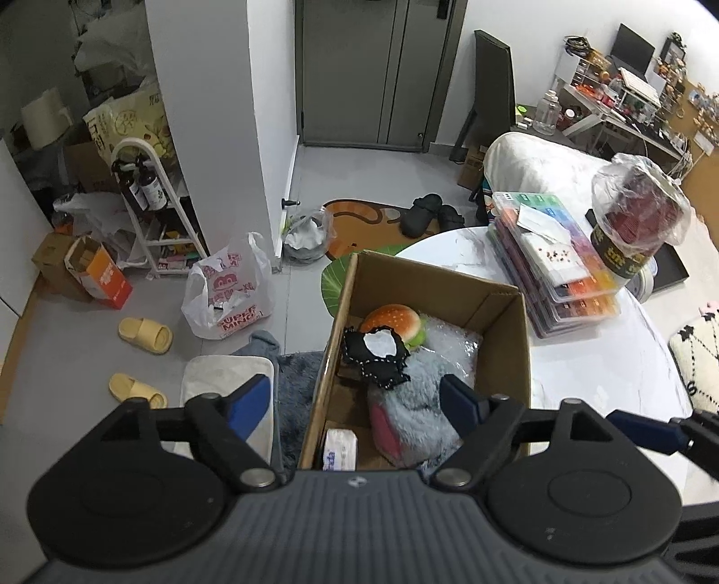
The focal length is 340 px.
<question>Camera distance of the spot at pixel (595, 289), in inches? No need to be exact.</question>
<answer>14</answer>
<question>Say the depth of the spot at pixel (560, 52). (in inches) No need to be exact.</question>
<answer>46</answer>
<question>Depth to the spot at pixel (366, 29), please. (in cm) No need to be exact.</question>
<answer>121</answer>
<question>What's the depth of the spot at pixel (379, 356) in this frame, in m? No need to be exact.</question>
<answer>0.26</answer>
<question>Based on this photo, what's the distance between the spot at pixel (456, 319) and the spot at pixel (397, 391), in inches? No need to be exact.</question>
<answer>4</answer>
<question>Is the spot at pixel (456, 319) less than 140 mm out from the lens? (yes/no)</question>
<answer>no</answer>
